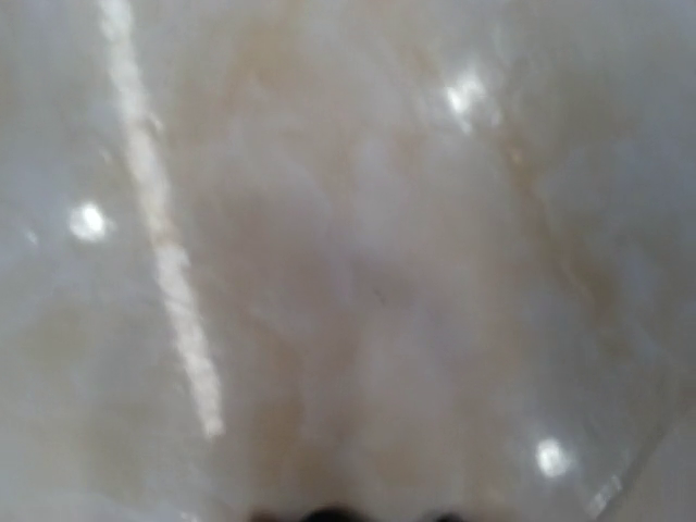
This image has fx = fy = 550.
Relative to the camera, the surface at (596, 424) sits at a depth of 0.091 meters.
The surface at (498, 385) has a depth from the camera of 0.091 meters.
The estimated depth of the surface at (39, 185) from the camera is 0.090 meters.
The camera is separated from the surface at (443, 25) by 0.085 meters.
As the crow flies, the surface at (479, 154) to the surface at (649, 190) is 0.031 meters.
